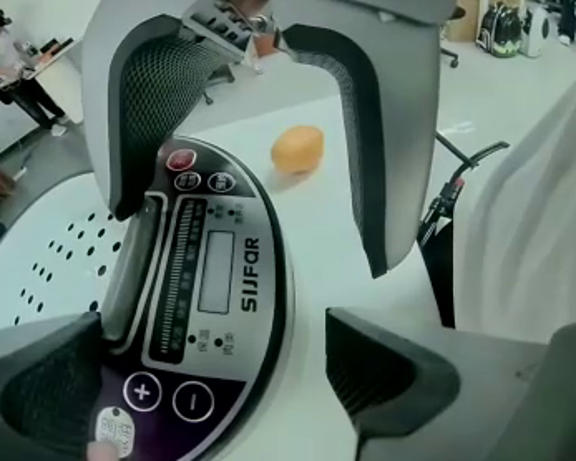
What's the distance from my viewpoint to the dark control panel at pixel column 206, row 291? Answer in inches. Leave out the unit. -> 4.1
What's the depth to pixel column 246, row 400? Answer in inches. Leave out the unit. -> 3.5
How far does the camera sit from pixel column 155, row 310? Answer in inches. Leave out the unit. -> 3.8
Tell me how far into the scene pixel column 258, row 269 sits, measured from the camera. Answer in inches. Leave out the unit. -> 4.5
